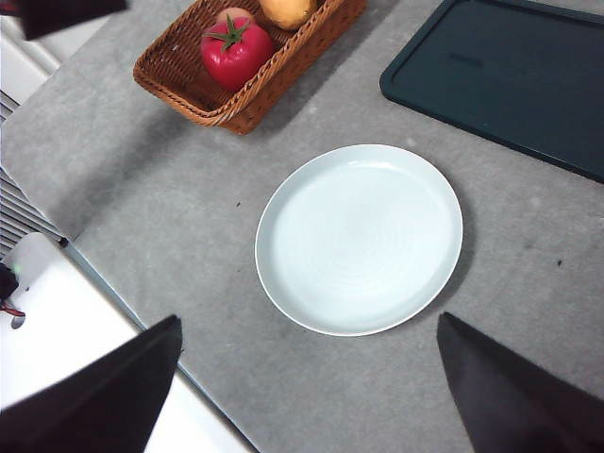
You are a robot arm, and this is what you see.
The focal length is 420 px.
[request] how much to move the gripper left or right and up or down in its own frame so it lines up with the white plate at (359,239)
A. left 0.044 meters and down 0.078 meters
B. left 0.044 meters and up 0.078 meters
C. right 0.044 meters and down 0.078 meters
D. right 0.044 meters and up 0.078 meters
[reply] C
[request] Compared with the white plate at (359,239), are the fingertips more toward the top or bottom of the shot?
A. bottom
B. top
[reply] A
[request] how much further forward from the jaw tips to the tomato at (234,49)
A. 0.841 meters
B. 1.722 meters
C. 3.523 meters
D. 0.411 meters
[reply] D
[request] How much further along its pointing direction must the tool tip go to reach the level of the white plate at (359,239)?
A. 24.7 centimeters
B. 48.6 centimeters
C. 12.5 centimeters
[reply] A
